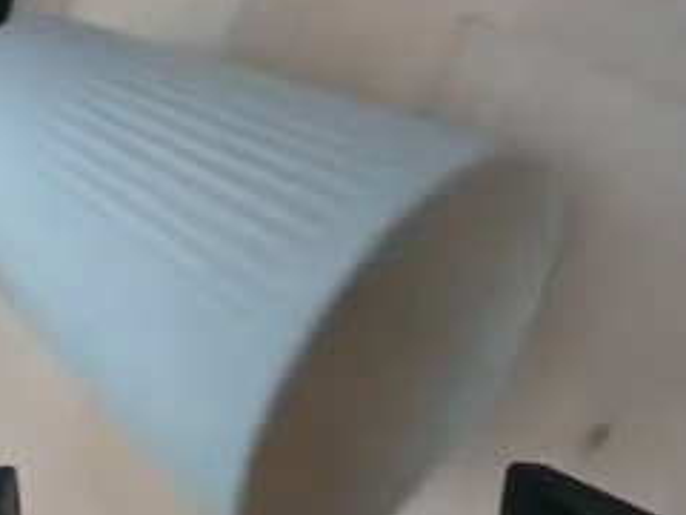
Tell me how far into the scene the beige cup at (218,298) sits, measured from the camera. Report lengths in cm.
About 12.4 cm.
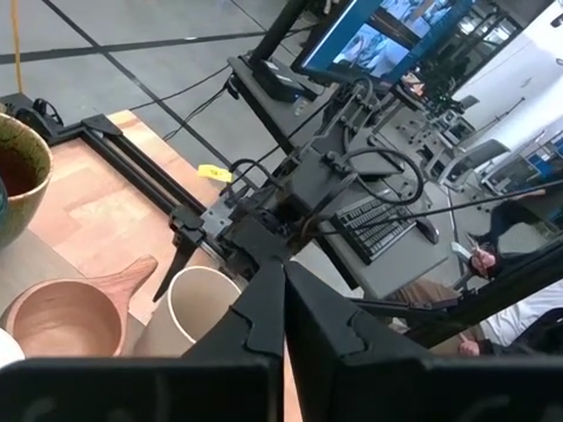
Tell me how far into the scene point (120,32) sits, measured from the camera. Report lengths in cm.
About 310.1 cm.
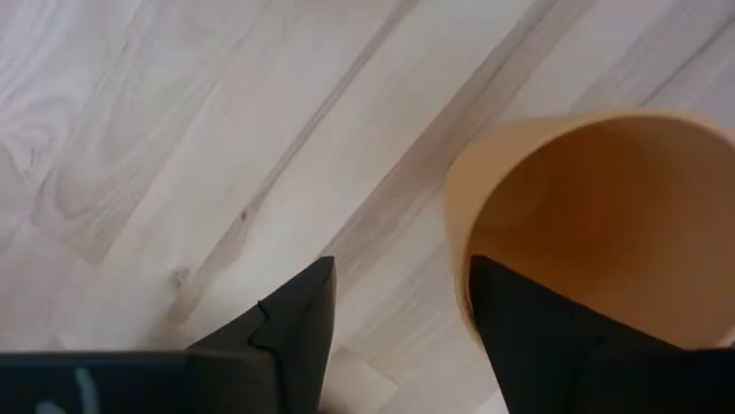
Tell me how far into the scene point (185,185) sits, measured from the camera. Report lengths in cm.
About 20.3 cm.
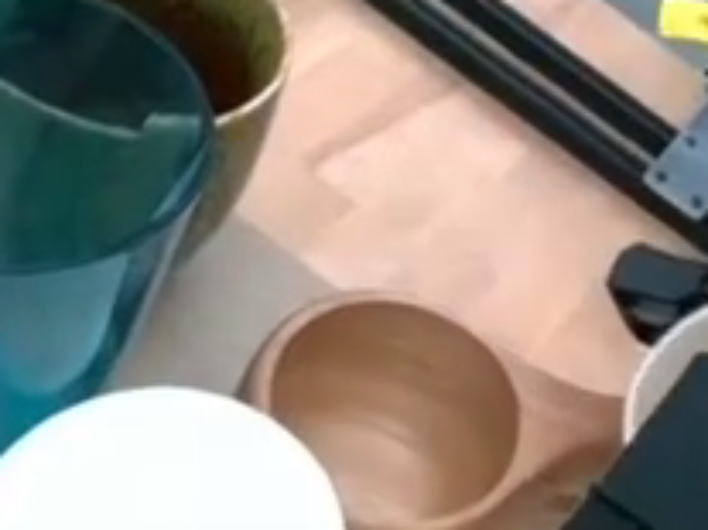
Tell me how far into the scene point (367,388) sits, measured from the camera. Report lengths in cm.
About 39.6 cm.
